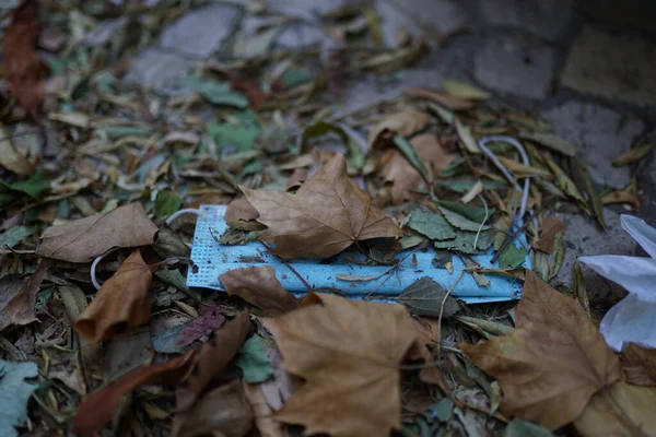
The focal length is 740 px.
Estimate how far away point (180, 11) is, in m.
0.577
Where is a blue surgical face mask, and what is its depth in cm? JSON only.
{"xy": [335, 271], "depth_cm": 39.3}
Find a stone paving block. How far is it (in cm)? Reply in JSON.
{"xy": [597, 138], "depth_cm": 47.3}
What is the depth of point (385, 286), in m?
0.390
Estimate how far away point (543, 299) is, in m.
0.378
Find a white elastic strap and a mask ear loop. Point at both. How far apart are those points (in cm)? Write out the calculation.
White elastic strap: at (504, 168), depth ≈ 44.8 cm
Mask ear loop: at (116, 248), depth ≈ 39.4 cm
Difference in the image plane ≈ 22.4 cm
Depth difference = 44.8 - 39.4 = 5.4 cm
Straight-line distance = √(difference in the image plane² + depth difference²) = √(22.4² + 5.4²) = 23.0 cm
